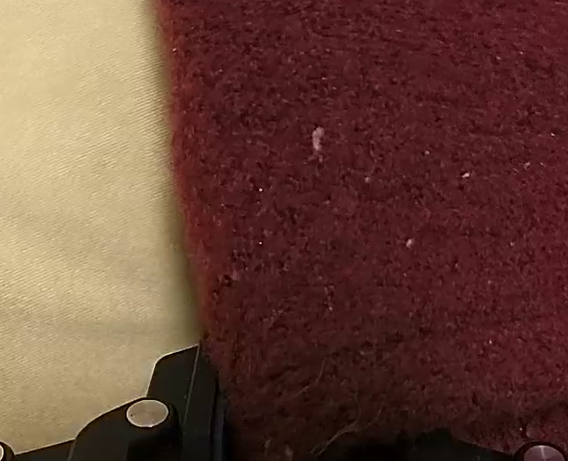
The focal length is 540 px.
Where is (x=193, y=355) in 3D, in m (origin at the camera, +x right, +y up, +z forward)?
(-0.016, -0.023, 0.094)

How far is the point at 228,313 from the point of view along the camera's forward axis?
0.303 feet

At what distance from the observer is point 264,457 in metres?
0.088

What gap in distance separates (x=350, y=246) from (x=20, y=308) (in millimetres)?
64

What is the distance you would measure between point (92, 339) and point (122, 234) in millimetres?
21

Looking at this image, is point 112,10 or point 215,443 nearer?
point 215,443

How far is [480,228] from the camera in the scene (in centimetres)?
10.8

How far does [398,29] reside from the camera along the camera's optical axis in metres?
0.109

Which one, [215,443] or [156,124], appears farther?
[156,124]

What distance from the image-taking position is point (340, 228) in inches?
3.89

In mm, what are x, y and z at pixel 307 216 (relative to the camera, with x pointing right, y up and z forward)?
(4, 3, 98)

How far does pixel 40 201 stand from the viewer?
0.321ft

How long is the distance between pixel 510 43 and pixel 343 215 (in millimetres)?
63

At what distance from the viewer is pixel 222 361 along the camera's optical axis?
91mm

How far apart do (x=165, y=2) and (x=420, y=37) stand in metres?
0.056

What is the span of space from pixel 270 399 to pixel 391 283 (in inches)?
1.21

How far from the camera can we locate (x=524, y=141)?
0.372ft

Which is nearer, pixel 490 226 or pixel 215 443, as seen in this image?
pixel 215 443

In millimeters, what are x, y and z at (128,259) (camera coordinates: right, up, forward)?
(-29, -6, 100)

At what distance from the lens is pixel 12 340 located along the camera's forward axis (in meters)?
0.094
